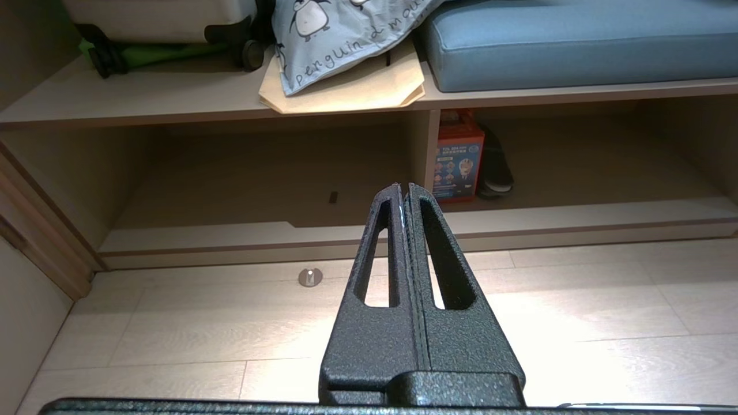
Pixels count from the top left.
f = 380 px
Which object has the greater depth, the spot at pixel (576, 146) or the spot at pixel (498, 218)? Answer in JSON.
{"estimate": "spot at pixel (576, 146)"}
Judging by depth only, is the spot at pixel (614, 81) nearer to the viewer than the spot at pixel (263, 195)? Answer in JSON.
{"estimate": true}
How far would I have to move to get from the spot at pixel (669, 104) to the spot at pixel (263, 195) in a straight line? Answer in millimetres. Answer in JSON.
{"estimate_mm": 1221}
What is the distance between the camera and the spot at pixel (396, 140)? Answer in millimetres. Answer in JSON.
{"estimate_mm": 1185}
What's the distance to the spot at pixel (294, 181) from the camera position? Answer in millimetres. Answer in JSON.
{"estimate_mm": 1057}
Estimate, in the real 3D scene, the distance from the spot at pixel (614, 81) to the spot at pixel (396, 140). Answer in millimetres. Answer in JSON.
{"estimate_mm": 623}
I want to know how far the spot at pixel (576, 146) is from the spot at pixel (498, 218). Answer in millimetres. Answer in JSON.
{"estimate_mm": 420}
Let me know the depth of the spot at pixel (669, 104). Answer in millimetres. Answer in JSON.
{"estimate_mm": 1124}
